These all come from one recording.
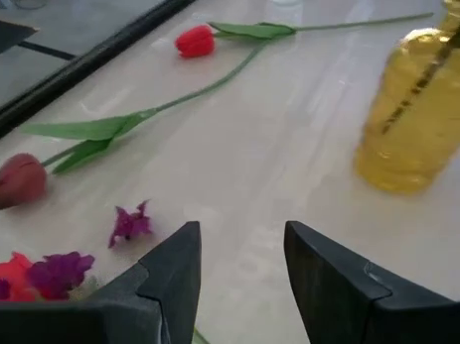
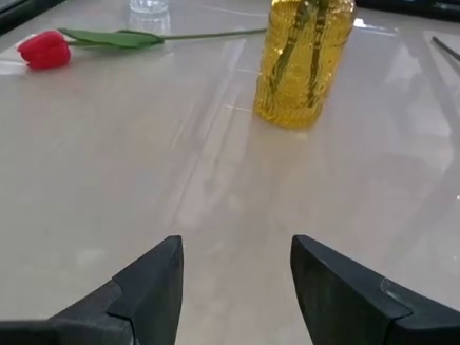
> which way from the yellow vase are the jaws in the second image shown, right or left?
left
